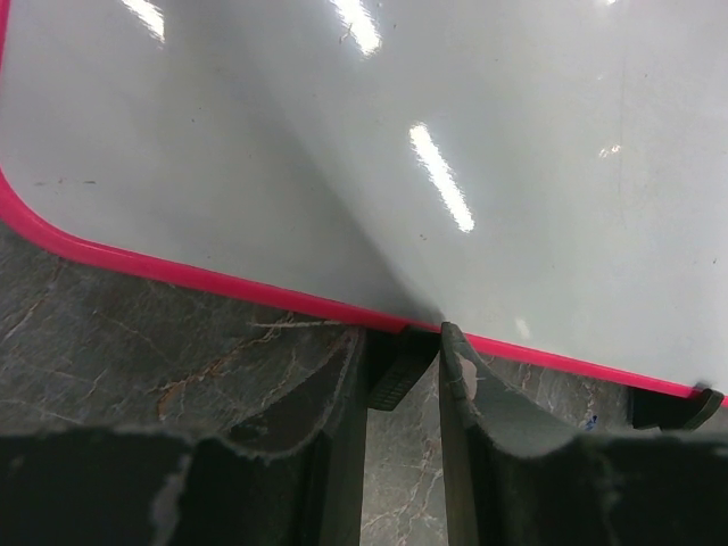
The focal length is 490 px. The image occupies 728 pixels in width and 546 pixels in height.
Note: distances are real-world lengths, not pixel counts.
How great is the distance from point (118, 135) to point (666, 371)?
0.217 metres

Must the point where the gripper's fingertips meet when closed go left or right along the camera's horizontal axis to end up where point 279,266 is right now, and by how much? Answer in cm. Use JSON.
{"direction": "left", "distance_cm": 3.6}

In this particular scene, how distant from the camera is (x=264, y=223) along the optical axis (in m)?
0.137

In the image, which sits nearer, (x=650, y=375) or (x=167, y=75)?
(x=167, y=75)

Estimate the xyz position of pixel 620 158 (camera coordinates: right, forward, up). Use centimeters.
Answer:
(9.4, 17.2, 4.2)

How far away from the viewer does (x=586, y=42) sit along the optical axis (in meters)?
0.161

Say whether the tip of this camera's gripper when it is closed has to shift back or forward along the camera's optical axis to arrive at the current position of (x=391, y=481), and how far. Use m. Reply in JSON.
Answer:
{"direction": "forward", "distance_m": 0.021}

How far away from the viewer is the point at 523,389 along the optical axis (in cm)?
20.1

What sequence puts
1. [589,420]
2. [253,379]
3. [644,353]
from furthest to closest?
[589,420], [644,353], [253,379]

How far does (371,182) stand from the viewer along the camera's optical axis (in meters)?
0.145

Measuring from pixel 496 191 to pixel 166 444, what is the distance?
0.141 m

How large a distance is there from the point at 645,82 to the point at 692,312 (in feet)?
0.321

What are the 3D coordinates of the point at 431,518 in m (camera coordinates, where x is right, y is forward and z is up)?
(0.025, 0.174, -0.088)

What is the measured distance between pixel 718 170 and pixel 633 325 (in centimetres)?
7.4

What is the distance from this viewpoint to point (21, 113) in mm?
118

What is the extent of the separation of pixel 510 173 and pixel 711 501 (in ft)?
0.462

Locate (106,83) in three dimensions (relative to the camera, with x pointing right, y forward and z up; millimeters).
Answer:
(-60, 121, 44)

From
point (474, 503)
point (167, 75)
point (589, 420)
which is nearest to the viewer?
point (474, 503)

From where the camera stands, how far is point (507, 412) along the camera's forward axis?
0.264 feet

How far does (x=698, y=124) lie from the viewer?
0.597 feet

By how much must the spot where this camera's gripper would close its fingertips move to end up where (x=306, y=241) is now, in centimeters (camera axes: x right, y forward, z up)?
(-2.8, -0.7, 2.8)

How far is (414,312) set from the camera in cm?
15.7

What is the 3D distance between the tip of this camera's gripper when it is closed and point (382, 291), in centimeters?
1.5

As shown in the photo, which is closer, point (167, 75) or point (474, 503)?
point (474, 503)

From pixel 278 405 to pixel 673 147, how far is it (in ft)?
0.586

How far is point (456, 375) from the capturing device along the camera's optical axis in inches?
3.92

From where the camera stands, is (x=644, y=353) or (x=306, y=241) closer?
(x=306, y=241)
